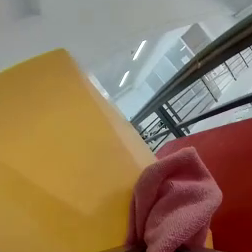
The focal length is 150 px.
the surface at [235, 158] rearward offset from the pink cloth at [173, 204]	0.188 meters.
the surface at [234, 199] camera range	0.195 meters.
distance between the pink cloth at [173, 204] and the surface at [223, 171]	0.265 meters.
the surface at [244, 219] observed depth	0.149 meters.
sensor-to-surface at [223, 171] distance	0.279 meters.
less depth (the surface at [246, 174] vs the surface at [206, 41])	The surface at [246, 174].
